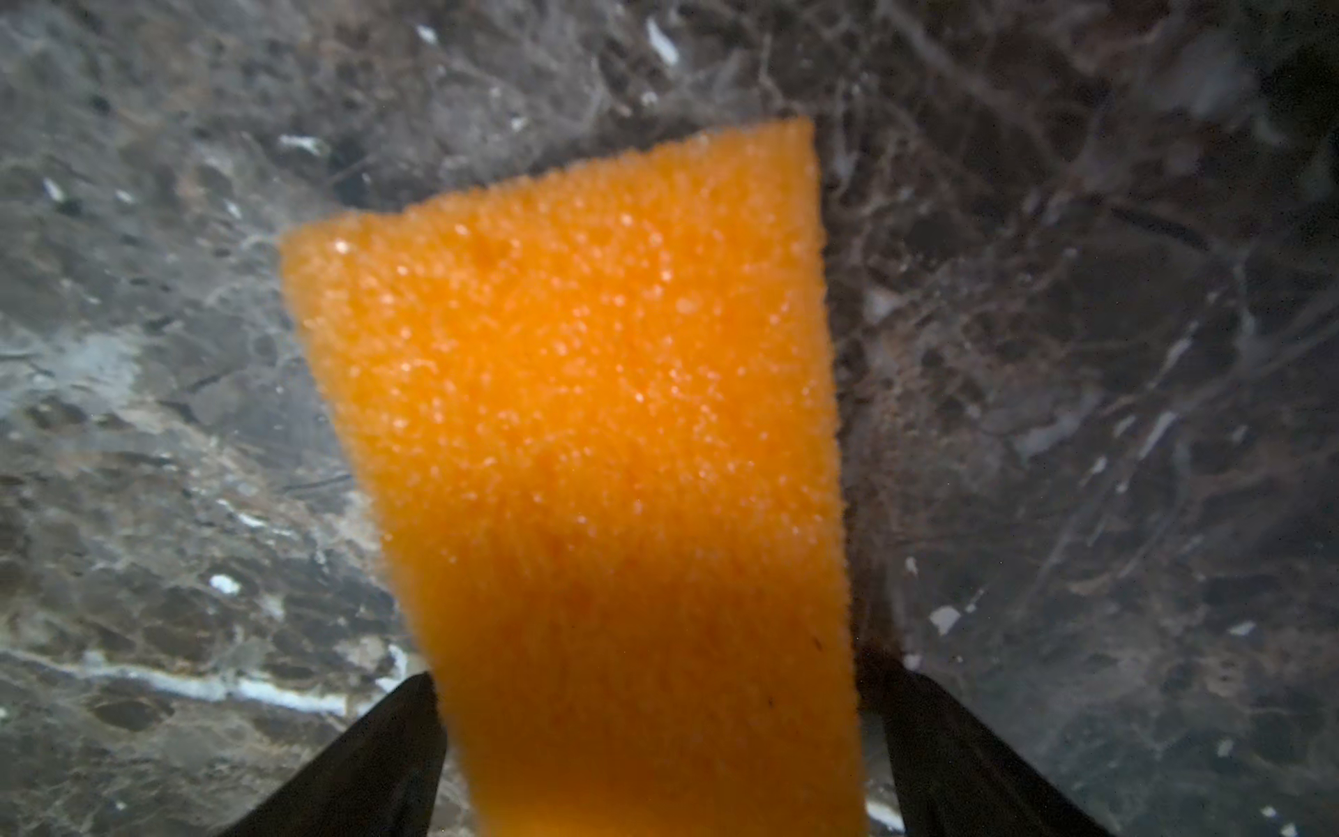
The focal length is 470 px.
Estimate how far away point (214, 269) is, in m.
0.08
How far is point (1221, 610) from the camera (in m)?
0.09
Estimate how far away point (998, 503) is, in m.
0.09
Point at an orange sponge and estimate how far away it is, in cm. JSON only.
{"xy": [579, 434], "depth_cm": 7.9}
